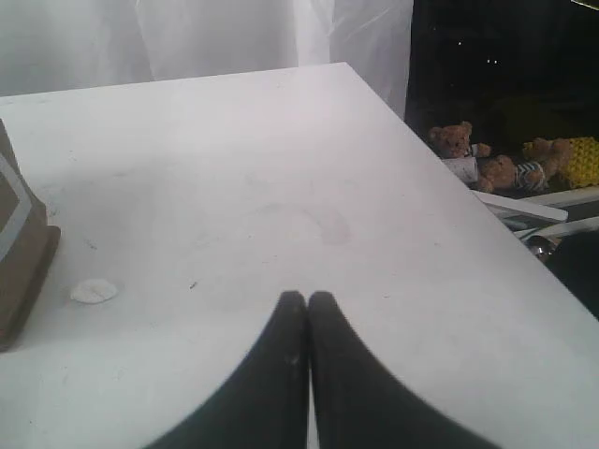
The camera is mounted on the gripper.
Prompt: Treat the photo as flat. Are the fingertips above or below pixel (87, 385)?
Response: above

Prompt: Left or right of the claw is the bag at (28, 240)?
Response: left

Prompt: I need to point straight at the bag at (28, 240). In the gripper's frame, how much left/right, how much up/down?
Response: 199 millimeters left, then 72 millimeters down

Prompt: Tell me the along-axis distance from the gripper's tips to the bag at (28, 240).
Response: about 215 millimeters

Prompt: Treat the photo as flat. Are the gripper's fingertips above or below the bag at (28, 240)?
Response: below

